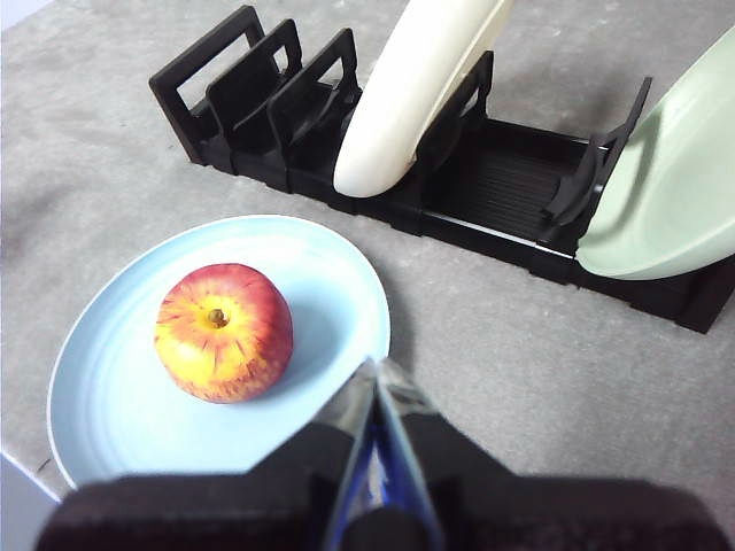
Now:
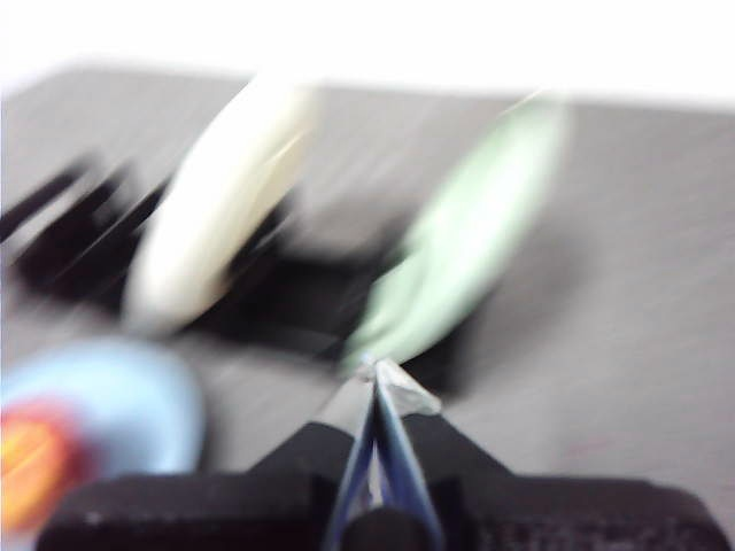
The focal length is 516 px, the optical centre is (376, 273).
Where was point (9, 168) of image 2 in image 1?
[169, 21]
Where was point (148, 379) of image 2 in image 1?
[331, 258]
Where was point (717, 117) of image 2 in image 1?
out of view
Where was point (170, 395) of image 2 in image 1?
[357, 278]
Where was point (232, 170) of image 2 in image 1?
[471, 1]
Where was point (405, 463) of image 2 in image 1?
on the gripper
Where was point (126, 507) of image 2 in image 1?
on the gripper
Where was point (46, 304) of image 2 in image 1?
[220, 169]
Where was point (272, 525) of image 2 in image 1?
on the gripper
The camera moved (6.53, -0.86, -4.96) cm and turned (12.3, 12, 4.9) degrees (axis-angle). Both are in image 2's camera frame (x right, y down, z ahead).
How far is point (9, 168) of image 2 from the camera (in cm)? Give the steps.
Match in image 1: (169, 21)
Lens distortion: small
With the camera's turn undone = (169, 21) rotated by (-12.3, -12, -4.9) degrees = (35, 150)
Disparity in x = 35 - 9 = 26 px
Pixels from centre = 35 - 376 = -341 px
Depth = (focal length * move right - pixels from centre * move ahead) / disparity = (516 * 6.53 - (-341) * (-4.96)) / 26 = (3369.48 - 1691.36) / 26 = 1678.12 / 26 = 64.5 cm
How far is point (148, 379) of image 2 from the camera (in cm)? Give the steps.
Match in image 1: (331, 258)
Lens distortion: small
With the camera's turn undone = (331, 258) rotated by (-12.3, -12, -4.9) degrees = (220, 381)
Disparity in x = 220 - 148 = 72 px
Pixels from centre = 220 - 376 = -156 px
Depth = (focal length * move right - pixels from centre * move ahead) / disparity = (516 * 6.53 - (-156) * (-4.96)) / 72 = (3369.48 - 773.76) / 72 = 2595.72 / 72 = 36.1 cm
